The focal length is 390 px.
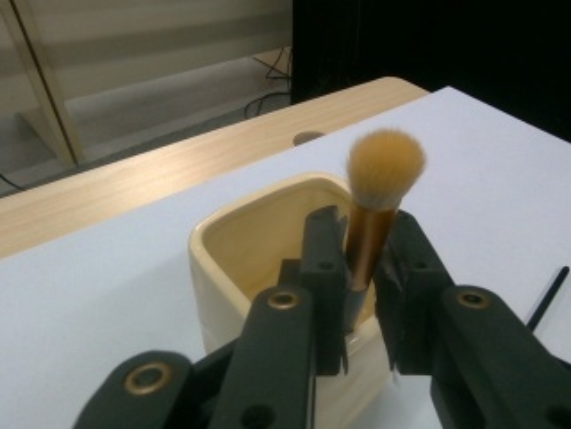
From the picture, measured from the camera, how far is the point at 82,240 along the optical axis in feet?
0.971

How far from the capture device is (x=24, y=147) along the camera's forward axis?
146.9 centimetres

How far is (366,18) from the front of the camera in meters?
1.305

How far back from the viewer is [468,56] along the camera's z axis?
1.037 meters

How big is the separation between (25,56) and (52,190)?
1.031 meters

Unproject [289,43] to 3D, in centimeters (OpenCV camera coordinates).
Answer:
(2.3, -78.3, 177.1)

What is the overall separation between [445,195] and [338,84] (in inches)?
48.23

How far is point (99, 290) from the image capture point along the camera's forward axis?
264mm

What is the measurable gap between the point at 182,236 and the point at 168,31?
130.0 cm

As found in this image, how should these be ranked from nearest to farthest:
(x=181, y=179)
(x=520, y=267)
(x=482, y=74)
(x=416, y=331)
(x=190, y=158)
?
(x=416, y=331)
(x=520, y=267)
(x=181, y=179)
(x=190, y=158)
(x=482, y=74)

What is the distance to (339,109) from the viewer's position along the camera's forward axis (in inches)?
20.23

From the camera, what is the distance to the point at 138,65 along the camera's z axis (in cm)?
137.1

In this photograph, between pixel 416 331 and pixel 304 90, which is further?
pixel 304 90

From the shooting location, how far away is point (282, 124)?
477 millimetres

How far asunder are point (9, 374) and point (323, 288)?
0.227 metres

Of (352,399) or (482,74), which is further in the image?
(482,74)

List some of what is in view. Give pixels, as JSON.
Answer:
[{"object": "fluffy brush", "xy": [382, 190]}]

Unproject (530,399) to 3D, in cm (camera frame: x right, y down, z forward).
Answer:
(3.0, 2.3, 4.5)
